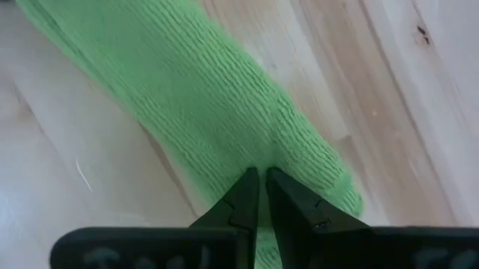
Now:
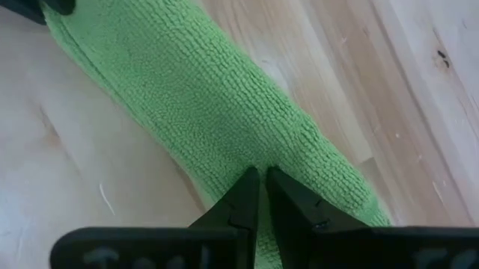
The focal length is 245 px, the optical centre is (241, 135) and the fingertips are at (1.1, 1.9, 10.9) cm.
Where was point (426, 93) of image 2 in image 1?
[405, 70]
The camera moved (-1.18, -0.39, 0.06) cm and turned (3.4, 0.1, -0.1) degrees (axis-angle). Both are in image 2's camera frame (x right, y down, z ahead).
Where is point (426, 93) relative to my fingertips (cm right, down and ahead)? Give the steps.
Match in image 1: (405, 70)
Lens distortion: small
Corrected for the turn = (405, 70) rotated by (-3.4, -0.1, 0.1) degrees = (402, 86)
Disparity in x = 402 − 426 = -24 px
Pixels from centre = 402 − 241 = 161 px
Depth = (focal length × move right − pixels from centre × move ahead) / disparity = (245 × (-1.18) − 161 × 0.06) / (-24) = (-289.1 − 9.66) / (-24) = -298.76 / (-24) = 12.4 cm
Right of the camera ≈ 9.5 cm
Down from the camera ≈ -2.2 cm
From the fingertips = (right, down, depth) − fingertips = (9.5, -2.2, 12.4) − (1.1, 1.9, 10.9) = (8.4, -4.1, 1.5) cm
Would closing now pinch that exact spot? no
